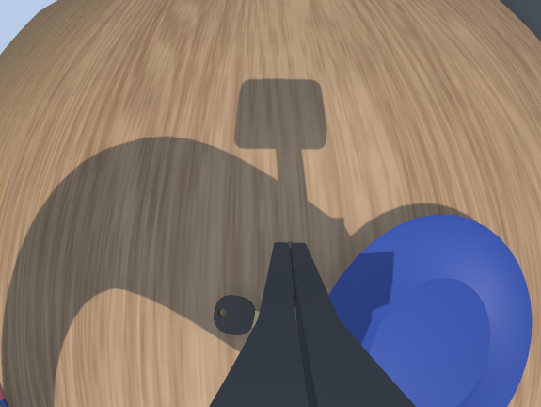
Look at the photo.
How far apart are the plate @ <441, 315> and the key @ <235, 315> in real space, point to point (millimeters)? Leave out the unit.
108

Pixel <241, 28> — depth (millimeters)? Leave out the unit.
200

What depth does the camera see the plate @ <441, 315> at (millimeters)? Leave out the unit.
106

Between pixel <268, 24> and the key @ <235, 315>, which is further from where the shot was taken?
pixel <268, 24>

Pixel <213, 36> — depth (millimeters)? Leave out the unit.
197

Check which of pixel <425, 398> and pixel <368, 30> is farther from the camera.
pixel <368, 30>

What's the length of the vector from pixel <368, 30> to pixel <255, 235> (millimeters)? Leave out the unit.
222

